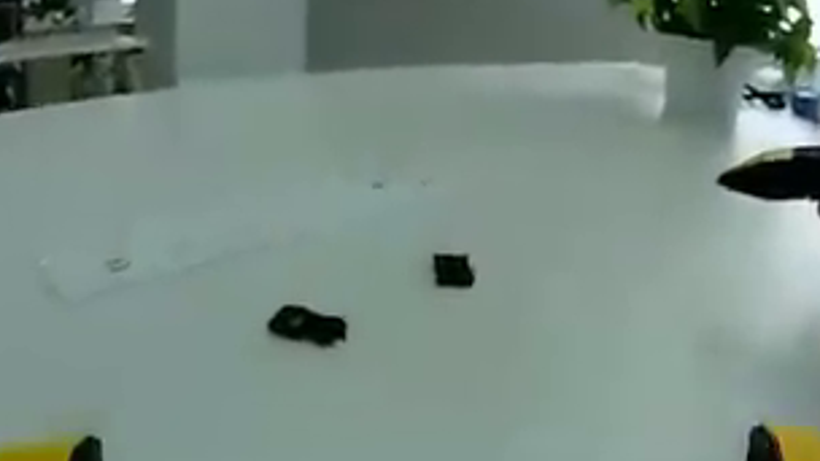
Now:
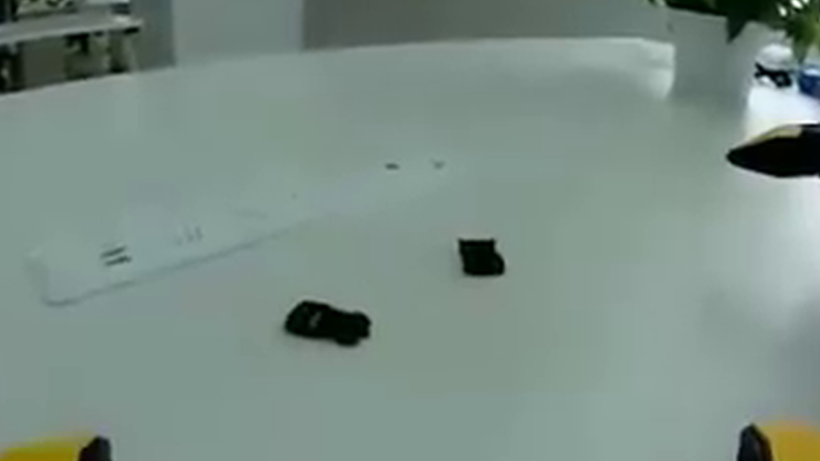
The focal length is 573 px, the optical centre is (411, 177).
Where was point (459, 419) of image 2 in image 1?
[422, 410]
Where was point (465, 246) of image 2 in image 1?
[439, 260]
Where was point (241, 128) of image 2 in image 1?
[238, 148]
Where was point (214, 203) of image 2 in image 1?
[210, 217]
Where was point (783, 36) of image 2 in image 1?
[773, 59]
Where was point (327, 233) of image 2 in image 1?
[313, 246]
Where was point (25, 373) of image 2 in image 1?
[31, 363]
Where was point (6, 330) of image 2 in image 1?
[14, 326]
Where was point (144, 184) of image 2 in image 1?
[145, 199]
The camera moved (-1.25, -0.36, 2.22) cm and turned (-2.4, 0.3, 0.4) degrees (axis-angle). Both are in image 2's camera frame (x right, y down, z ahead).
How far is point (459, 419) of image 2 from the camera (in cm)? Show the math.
Same point in image 1: (422, 410)
Lens distortion: too large to triangulate
Depth by eye ≈ 17.8 cm
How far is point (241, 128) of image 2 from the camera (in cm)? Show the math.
Same point in image 1: (238, 148)
Lens distortion: small
Without the rotation = (238, 148) rotated by (2.4, -0.3, -0.4) degrees = (234, 125)
Disparity in x = 234 - 241 = -7 px, too small to triangulate
Depth by eye ≈ 49.5 cm
